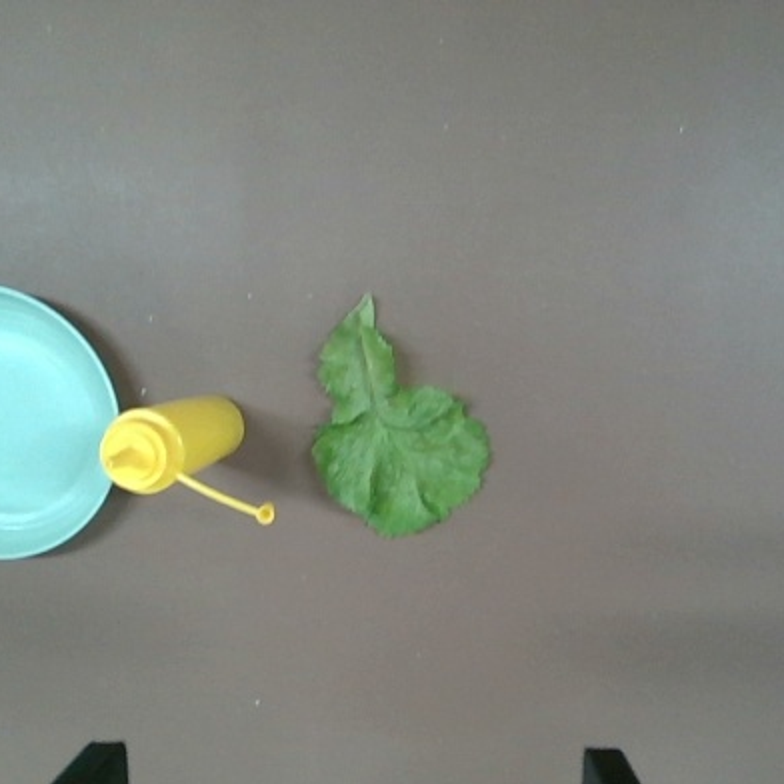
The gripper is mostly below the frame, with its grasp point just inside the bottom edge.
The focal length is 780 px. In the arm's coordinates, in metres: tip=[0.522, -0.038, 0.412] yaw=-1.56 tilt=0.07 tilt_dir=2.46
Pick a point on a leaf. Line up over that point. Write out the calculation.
Leaf: at (401, 455)
Spot straight below the gripper: (417, 472)
Error right in the picture ≈ -0.011 m
Error up in the picture ≈ 0.013 m
Picture right, in the arm's axes = (cos(yaw), sin(yaw)) = (cos(-1.56), sin(-1.56)) = (0.011, -1.000)
Picture up, in the arm's axes = (-sin(yaw), cos(yaw)) = (1.000, 0.011)
Move = error right * picture right + error up * picture up = -0.011 * (0.011, -1.000) + 0.013 * (1.000, 0.011) = (0.013, 0.011) m
New position = tip + move = (0.522, -0.038) + (0.013, 0.011) = (0.535, -0.027) m
Distance to move = sqrt(0.013^2 + 0.011^2) = 0.017 m
Lined up before the move (within 0.02 m)? 0.017 < 0.02, so yes
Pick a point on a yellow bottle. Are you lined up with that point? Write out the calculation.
Yellow bottle: at (157, 445)
Spot straight below the gripper: (417, 472)
Error right in the picture ≈ -0.138 m
Error up in the picture ≈ 0.037 m
Picture right, in the arm's axes = (cos(yaw), sin(yaw)) = (cos(-1.56), sin(-1.56)) = (0.011, -1.000)
Picture up, in the arm's axes = (-sin(yaw), cos(yaw)) = (1.000, 0.011)
Move = error right * picture right + error up * picture up = -0.138 * (0.011, -1.000) + 0.037 * (1.000, 0.011) = (0.035, 0.138) m
New position = tip + move = (0.522, -0.038) + (0.035, 0.138) = (0.557, 0.100) m
Distance to move = sqrt(0.035^2 + 0.138^2) = 0.142 m
Lined up (within 0.02 m)? 0.142 >= 0.02, so no
